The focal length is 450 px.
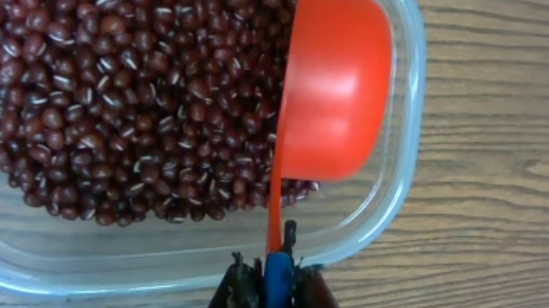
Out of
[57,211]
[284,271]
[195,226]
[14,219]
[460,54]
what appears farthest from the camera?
[460,54]

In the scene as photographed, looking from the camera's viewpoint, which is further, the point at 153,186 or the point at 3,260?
the point at 153,186

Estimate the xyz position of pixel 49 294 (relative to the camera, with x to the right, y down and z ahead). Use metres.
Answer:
(-0.068, 0.042, 0.141)

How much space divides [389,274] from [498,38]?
15.4cm

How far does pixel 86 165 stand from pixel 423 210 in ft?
0.63

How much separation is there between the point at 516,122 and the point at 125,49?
0.24 meters

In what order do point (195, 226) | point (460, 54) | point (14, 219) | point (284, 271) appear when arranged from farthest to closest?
point (460, 54), point (195, 226), point (14, 219), point (284, 271)

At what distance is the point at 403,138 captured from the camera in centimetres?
16.6

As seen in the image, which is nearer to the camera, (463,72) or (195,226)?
(195,226)

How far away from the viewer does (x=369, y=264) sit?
0.27 meters

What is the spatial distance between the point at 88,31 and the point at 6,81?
1.18 inches

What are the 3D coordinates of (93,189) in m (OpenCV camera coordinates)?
(-0.064, 0.012, 0.162)

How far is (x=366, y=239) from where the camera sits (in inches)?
6.70

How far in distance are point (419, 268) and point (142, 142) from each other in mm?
196

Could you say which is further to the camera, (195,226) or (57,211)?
(195,226)

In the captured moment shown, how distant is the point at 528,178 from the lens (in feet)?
0.95

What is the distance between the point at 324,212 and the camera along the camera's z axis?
0.25 meters

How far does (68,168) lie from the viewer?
0.16 metres

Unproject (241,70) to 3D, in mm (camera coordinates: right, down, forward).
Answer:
(-12, -32, 167)

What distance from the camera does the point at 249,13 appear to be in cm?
16.7

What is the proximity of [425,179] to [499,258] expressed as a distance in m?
0.09

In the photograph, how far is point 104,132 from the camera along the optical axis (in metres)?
0.16

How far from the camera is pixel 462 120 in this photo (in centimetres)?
26.2
